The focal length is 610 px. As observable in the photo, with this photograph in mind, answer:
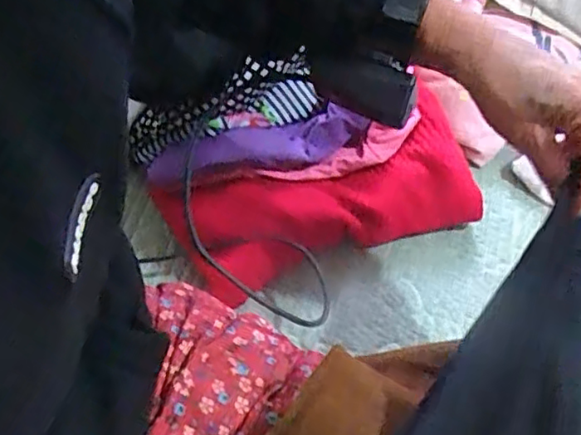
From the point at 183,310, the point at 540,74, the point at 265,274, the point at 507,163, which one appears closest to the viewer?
the point at 540,74

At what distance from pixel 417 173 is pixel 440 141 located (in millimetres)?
42

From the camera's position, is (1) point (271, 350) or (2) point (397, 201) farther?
(2) point (397, 201)

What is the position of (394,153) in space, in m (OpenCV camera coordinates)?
(0.102, -0.062, 0.595)

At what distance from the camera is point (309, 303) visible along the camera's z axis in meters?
0.553

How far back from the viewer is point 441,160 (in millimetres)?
595

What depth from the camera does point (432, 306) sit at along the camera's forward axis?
578mm

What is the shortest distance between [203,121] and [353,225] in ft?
0.574

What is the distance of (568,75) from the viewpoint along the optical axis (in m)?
0.366

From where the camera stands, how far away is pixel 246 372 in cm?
42.4

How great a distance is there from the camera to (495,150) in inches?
25.26

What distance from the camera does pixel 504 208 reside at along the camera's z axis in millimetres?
637

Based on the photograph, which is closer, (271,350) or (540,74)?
(540,74)

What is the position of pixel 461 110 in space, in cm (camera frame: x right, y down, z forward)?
(18.0, -11.3, 64.4)

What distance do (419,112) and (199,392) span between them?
1.192ft

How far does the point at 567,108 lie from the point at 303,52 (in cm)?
16.6

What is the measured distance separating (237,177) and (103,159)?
0.345 metres

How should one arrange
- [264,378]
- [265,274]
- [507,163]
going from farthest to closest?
1. [507,163]
2. [265,274]
3. [264,378]

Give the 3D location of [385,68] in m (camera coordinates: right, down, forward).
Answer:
(0.060, -0.095, 0.388)

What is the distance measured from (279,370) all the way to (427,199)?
244 mm

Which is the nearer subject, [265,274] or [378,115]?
[378,115]

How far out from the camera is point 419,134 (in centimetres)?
59.7

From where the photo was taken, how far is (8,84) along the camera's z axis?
0.187m
